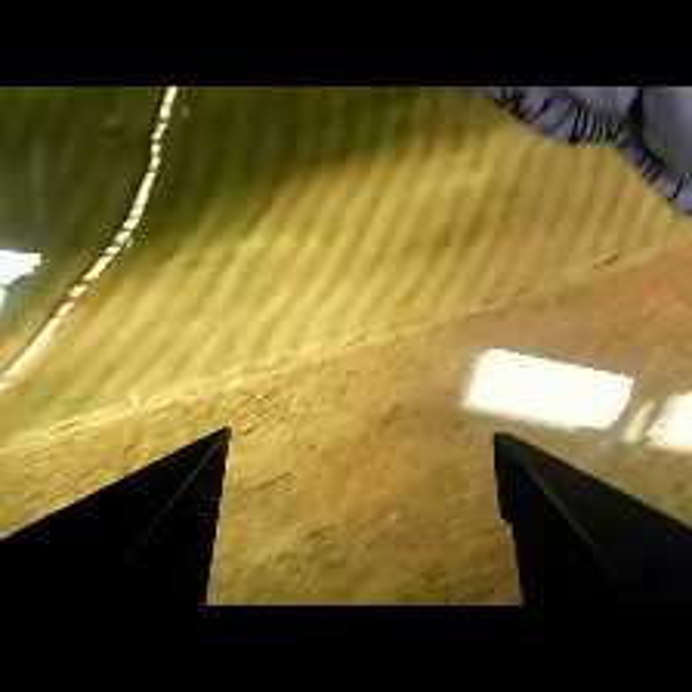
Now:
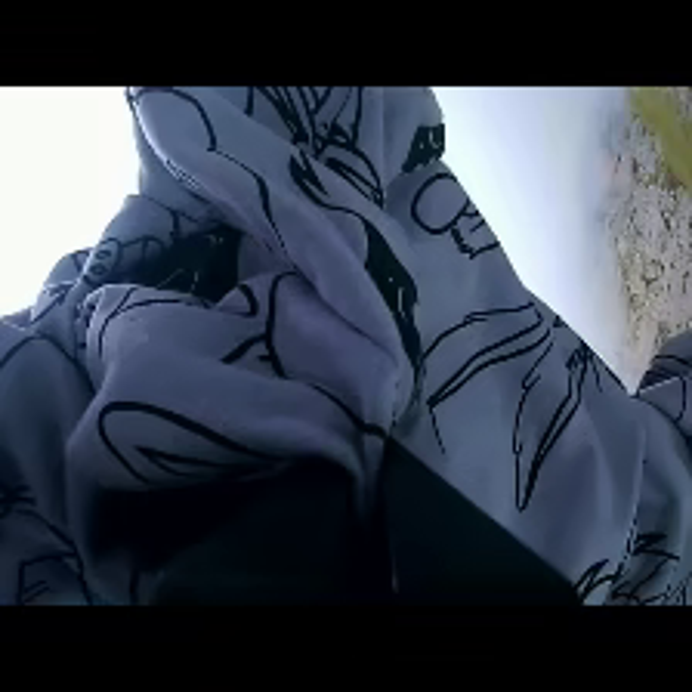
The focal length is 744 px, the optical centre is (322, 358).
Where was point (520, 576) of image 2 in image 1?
on the gripper
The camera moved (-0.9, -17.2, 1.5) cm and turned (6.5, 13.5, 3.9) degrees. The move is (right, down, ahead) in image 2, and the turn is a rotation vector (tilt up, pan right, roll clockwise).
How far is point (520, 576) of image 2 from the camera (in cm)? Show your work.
Same point in image 1: it moves with the camera, so can't triangulate
Estimated depth ≈ 12.3 cm
